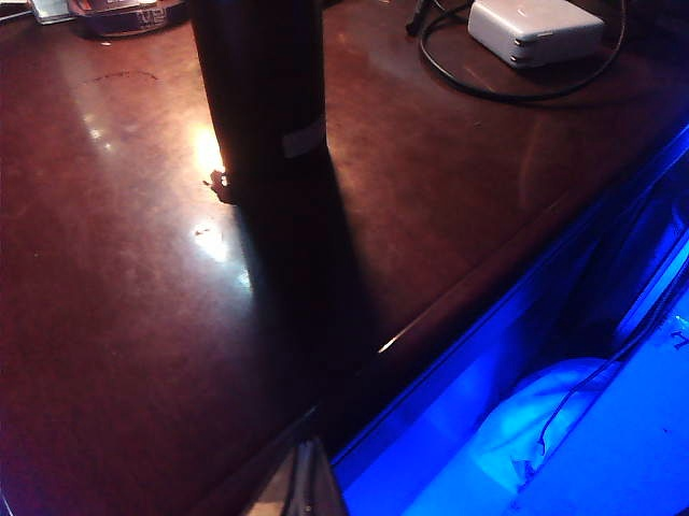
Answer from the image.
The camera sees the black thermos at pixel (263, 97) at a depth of 25 cm.
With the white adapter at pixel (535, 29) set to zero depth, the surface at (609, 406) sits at 12 cm.
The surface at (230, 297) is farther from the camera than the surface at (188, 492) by 6 cm.
